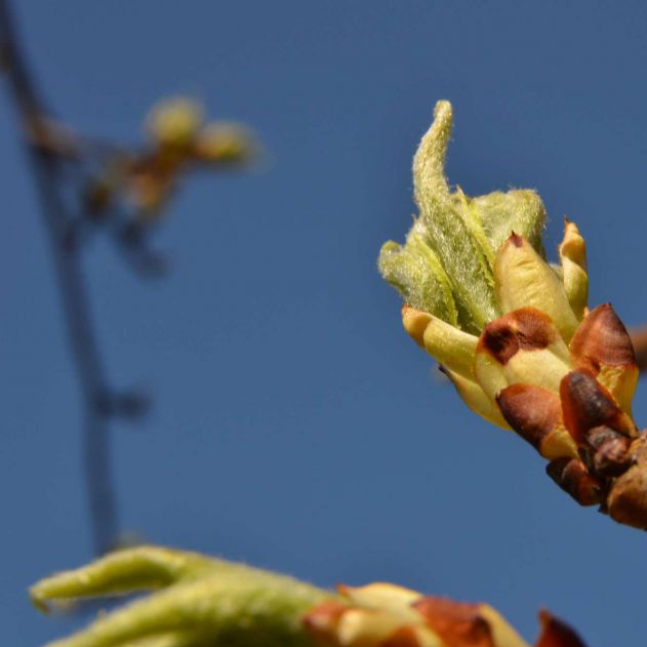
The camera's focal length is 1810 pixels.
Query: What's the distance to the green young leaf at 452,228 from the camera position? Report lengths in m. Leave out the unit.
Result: 0.156
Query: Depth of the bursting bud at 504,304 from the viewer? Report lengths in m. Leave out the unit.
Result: 0.150
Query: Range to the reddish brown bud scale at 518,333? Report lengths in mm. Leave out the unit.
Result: 146
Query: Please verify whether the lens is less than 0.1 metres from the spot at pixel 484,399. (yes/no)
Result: No
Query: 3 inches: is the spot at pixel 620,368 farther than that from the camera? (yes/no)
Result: Yes
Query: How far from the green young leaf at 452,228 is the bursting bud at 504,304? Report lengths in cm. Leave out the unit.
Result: 1.0
